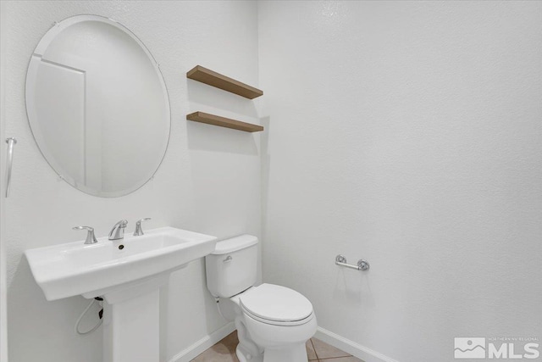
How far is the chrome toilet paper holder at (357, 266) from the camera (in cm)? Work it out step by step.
Opposite edges: (334, 259), (369, 267)
True size ≈ 22.8 cm
Apparent size = √((369 - 334)² + (267 - 259)²) = 36 px
Focal length ≈ 240 px
Depth = focal length × true size / apparent size = 240 × 22.8 / 36 = 152.0 cm
